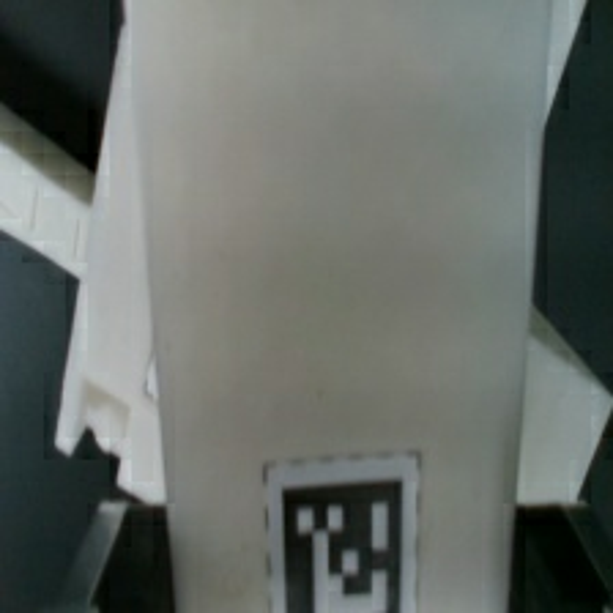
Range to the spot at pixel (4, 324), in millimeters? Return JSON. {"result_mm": 240}
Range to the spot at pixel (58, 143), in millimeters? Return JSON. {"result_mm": 224}
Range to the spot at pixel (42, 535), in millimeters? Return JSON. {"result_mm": 263}
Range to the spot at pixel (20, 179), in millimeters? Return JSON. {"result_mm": 198}
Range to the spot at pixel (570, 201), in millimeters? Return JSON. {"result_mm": 231}
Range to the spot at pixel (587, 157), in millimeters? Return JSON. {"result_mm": 228}
